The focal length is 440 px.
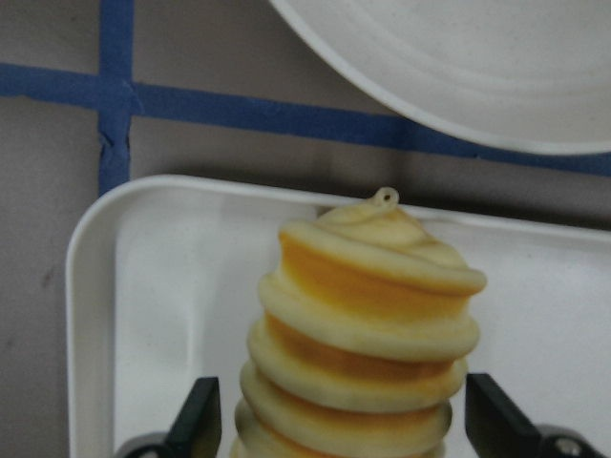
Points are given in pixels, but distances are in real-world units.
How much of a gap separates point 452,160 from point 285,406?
90 mm

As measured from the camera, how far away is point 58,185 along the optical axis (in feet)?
0.472

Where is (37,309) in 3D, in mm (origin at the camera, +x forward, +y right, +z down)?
(156, -95, 28)

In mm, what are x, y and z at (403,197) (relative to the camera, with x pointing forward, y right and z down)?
(146, 32, -11)

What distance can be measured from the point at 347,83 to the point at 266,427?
10.3 cm

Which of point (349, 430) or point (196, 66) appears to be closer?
point (349, 430)

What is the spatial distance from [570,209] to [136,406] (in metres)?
0.168

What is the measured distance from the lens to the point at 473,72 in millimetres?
127

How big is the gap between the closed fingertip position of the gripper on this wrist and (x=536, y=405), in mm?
74

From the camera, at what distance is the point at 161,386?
0.530 ft

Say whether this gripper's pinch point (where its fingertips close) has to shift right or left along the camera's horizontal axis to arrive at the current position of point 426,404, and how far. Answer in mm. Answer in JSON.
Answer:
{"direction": "right", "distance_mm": 18}

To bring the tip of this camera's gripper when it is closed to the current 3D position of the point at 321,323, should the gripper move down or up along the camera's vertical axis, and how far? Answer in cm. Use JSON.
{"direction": "up", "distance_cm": 3.5}

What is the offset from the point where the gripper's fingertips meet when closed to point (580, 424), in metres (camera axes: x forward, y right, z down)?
(0.007, 0.092, 0.016)

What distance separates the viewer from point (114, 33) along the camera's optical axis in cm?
13.1

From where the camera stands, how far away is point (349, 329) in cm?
10.6

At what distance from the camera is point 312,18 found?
10.9cm

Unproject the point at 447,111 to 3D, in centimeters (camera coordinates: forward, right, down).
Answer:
(11.7, 3.7, -3.2)

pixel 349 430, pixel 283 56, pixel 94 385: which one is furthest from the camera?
pixel 94 385

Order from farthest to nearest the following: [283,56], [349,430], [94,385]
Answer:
[94,385]
[283,56]
[349,430]

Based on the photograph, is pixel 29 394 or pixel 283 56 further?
pixel 29 394

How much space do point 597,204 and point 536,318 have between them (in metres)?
0.043

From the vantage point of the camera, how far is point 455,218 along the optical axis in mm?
139

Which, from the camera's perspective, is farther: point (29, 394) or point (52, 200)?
point (29, 394)

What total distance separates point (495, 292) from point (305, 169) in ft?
0.253

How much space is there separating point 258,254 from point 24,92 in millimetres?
88

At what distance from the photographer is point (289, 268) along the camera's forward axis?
0.115 meters

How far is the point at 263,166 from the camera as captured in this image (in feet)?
0.468
